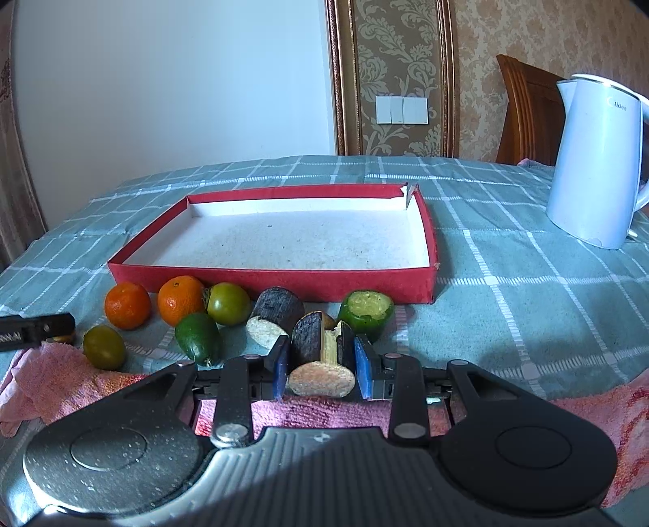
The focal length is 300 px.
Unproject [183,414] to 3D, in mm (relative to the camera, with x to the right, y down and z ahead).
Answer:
(-35, 36, 64)

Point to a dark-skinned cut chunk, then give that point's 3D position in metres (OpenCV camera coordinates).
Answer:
(321, 357), at (0.000, 0.036, 0.123)

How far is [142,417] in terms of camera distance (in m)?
0.054

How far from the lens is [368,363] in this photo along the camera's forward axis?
3.97 inches

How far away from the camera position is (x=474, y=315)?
0.216 m

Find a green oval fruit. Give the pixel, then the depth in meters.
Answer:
[198, 339], 0.184 meters

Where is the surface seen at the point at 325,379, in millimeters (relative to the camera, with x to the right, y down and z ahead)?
(2, 46, 122)

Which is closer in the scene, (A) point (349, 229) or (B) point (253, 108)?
(A) point (349, 229)

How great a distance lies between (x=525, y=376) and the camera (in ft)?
0.526

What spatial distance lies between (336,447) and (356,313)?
0.134 metres

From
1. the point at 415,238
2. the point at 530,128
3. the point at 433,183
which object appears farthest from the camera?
the point at 530,128

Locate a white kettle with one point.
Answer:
[596,162]

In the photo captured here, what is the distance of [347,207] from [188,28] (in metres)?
0.868

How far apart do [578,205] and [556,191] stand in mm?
49

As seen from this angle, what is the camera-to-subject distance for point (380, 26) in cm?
67.1

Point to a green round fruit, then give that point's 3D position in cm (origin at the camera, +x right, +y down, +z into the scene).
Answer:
(228, 303), at (-6.8, 2.4, 21.2)

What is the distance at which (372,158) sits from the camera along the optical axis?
63.3 cm

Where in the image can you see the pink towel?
[61, 385]

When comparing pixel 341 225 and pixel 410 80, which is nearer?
pixel 341 225

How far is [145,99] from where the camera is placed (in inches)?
30.06

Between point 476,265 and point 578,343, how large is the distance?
5.09 inches

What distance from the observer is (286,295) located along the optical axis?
0.203 m
